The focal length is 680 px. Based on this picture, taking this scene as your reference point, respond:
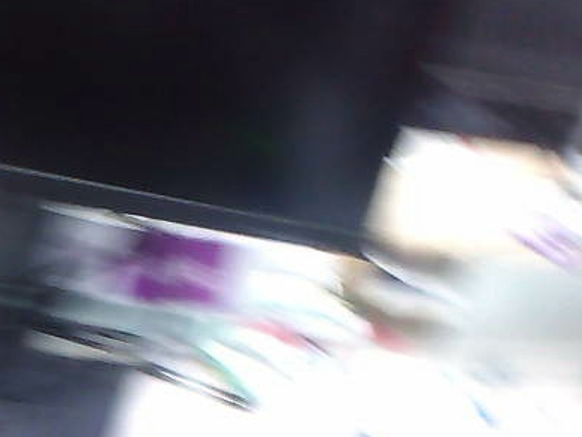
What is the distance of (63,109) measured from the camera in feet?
1.296

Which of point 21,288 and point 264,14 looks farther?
point 21,288

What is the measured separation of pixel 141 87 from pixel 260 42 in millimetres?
74

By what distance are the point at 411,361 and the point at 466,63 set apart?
1.115 feet

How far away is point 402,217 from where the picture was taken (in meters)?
0.771

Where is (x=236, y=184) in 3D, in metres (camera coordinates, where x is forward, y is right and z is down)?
(0.415, -0.034, -0.021)

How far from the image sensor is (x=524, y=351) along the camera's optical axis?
0.749 m

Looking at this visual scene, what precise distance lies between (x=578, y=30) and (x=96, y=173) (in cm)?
59.5

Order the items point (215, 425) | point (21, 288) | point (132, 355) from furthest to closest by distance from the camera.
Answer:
1. point (132, 355)
2. point (215, 425)
3. point (21, 288)

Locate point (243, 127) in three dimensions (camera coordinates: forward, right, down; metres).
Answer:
(0.398, -0.028, -0.054)

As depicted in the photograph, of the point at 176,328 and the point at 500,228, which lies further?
the point at 500,228

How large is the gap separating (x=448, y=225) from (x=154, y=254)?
1.099 ft

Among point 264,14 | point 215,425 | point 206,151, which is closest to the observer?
point 264,14

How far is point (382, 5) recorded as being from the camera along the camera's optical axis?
0.365 meters

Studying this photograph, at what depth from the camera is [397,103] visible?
389mm

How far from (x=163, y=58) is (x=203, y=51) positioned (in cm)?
2.3

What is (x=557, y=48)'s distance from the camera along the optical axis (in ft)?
2.563

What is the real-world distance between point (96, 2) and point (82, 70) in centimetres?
3.9

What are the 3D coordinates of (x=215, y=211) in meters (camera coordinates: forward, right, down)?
(0.424, -0.047, -0.005)

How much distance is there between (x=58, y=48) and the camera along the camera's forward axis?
0.379 m

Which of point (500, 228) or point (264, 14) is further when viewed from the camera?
point (500, 228)

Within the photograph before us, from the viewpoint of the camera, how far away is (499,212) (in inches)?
32.00

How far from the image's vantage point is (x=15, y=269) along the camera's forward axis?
1.778 feet
